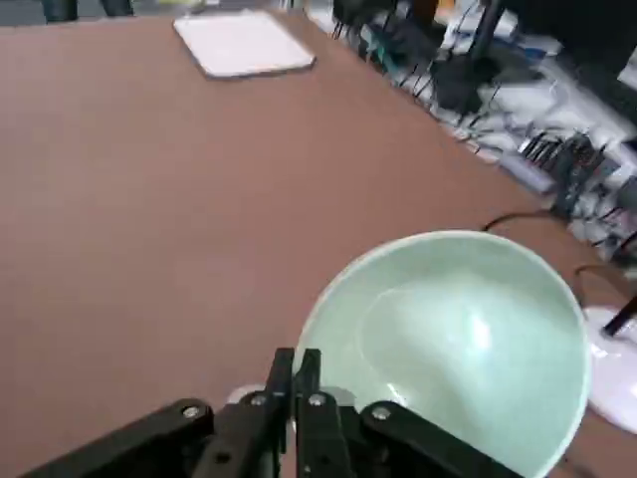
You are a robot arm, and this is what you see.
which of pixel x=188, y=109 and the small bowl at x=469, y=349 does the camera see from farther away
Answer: Pixel x=188, y=109
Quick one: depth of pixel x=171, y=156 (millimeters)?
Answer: Approx. 574 mm
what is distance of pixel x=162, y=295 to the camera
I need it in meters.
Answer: Approx. 0.414 m
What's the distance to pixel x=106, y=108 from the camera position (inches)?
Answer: Approx. 25.5 in
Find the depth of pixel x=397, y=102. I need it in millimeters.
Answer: Approx. 749 mm
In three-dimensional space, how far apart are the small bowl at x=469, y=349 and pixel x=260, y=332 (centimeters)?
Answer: Approx. 25.6 cm
